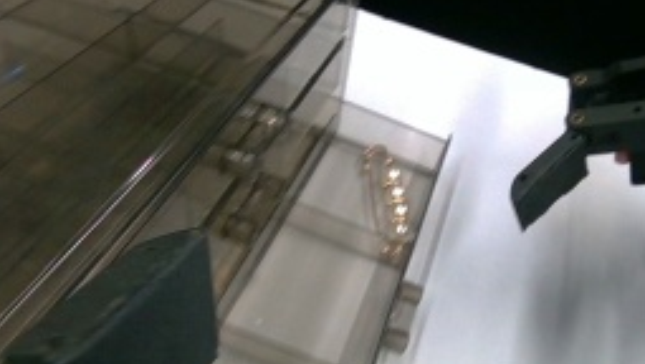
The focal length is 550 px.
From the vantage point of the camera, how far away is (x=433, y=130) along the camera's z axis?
1.127ft

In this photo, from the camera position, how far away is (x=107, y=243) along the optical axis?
0.134m

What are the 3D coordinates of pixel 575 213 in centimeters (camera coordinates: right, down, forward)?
(14.9, 1.8, 30.5)

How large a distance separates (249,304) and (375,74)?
199 mm

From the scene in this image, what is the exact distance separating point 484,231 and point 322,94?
112 mm

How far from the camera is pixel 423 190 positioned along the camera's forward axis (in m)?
0.301

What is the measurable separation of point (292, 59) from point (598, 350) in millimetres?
192

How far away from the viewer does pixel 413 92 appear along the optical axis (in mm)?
370

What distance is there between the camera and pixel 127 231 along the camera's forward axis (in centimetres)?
14.1

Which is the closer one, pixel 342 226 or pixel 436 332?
pixel 436 332

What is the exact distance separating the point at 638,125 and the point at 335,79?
0.147 m

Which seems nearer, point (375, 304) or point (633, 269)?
point (375, 304)

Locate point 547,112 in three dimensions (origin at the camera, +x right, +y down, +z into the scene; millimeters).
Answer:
(159, -50, 372)

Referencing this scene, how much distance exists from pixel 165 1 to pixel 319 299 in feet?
0.545

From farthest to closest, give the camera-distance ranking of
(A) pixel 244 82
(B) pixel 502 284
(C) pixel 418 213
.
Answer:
(C) pixel 418 213
(B) pixel 502 284
(A) pixel 244 82

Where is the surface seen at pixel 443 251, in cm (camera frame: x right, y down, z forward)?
(6.3, 3.6, 27.5)

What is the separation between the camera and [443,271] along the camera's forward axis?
0.266 metres

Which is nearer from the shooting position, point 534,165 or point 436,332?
point 534,165

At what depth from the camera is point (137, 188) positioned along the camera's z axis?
145 mm

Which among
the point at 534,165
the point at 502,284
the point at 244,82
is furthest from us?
the point at 502,284

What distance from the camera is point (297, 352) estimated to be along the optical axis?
0.228 m

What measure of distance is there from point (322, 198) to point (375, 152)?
48 mm

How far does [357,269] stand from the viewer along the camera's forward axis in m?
0.260
